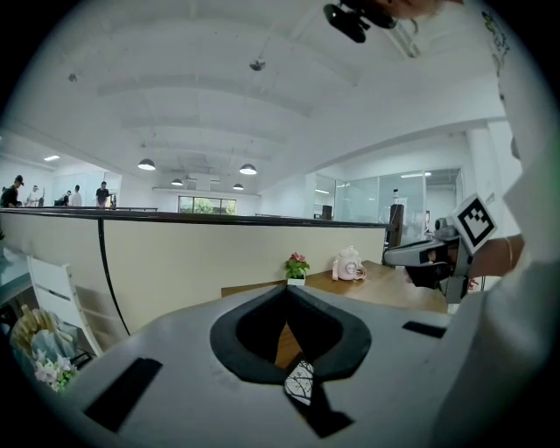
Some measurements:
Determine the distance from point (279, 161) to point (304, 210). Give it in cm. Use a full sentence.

From point (279, 161) to point (304, 210) it is 218 cm.

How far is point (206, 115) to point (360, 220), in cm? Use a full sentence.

Measured point to point, point (206, 115) and point (360, 220) are 532 cm apart.

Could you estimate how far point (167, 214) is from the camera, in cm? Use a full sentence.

The estimated depth of point (167, 214) from the camera is 39 cm.

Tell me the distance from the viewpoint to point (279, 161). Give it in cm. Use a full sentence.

The distance from the camera to point (279, 161) comes out to 451 cm.

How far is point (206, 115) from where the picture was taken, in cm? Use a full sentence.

Point (206, 115) has a depth from the camera of 261 cm.

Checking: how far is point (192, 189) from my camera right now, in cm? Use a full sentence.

The distance from the camera to point (192, 189) is 491 cm.

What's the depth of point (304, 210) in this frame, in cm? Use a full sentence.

Seen from the camera, point (304, 210) lies at a depth of 364 cm.

